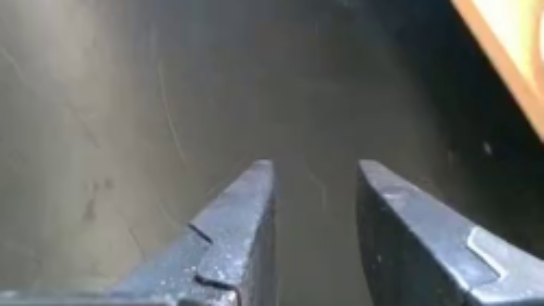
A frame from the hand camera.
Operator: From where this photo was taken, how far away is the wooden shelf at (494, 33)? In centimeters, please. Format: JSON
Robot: {"value_cm": 19.3}
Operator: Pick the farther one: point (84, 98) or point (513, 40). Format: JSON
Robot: {"value": "point (84, 98)"}
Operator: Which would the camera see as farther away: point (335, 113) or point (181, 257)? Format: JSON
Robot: {"value": "point (335, 113)"}
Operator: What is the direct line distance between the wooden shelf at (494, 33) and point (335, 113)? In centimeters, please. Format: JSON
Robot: {"value_cm": 7.2}
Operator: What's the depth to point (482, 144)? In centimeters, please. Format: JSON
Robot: {"value_cm": 22.5}
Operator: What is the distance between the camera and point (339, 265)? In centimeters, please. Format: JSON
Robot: {"value_cm": 20.5}
